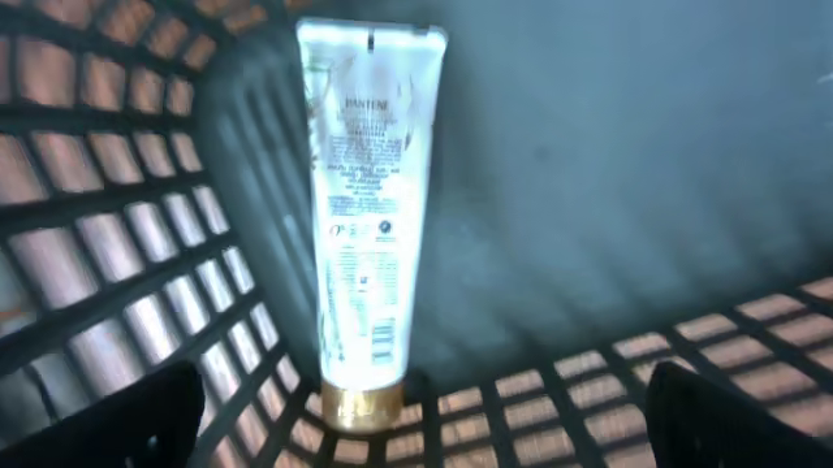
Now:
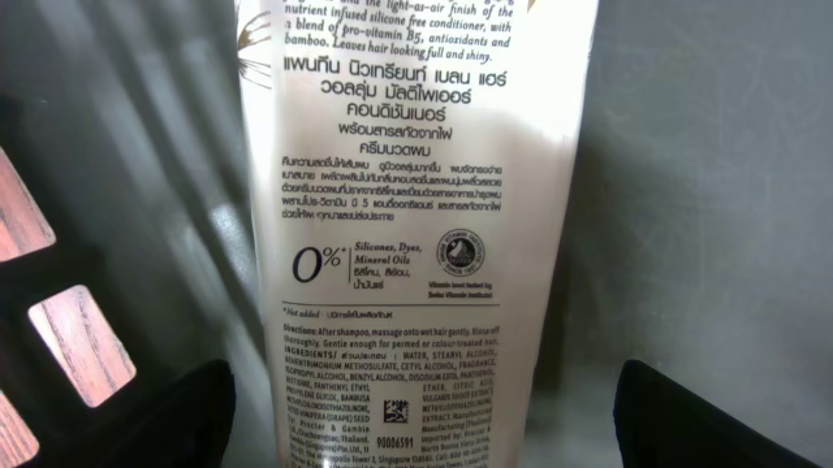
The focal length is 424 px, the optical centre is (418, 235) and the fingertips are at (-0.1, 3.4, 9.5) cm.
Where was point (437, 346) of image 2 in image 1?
[375, 259]
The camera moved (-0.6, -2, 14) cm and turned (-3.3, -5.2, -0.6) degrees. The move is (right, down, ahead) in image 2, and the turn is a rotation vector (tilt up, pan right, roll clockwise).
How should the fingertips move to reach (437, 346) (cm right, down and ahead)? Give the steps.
Same point in image 1: (375, 259)
Lens distortion: small
With the camera's turn undone = (375, 259) rotated by (3.3, 5.2, 0.6) degrees = (414, 234)
Shift in y = 234 - 346 = -112 px
Pixels from centre = 234 - 235 = -1 px
Depth = (focal length · move down - pixels from centre · move ahead) / shift = (424 · (-2) - (-1) · 14) / (-112) = (-848 - (-14)) / (-112) = -834 / (-112) = 7.4 cm
Right of the camera = (x - centre x) · depth / focal length = (437 - 418) · 7.4 / 424 = 0.3 cm
Down from the camera = (y - centre y) · depth / focal length = (346 - 235) · 7.4 / 424 = 1.9 cm
From the fingertips = (right, down, depth) - fingertips = (0.3, 1.9, 7.4) - (-0.1, 3.4, 9.5) = (0.4, -1.5, -2.1) cm
If I closed now, would that point be between the fingertips? no
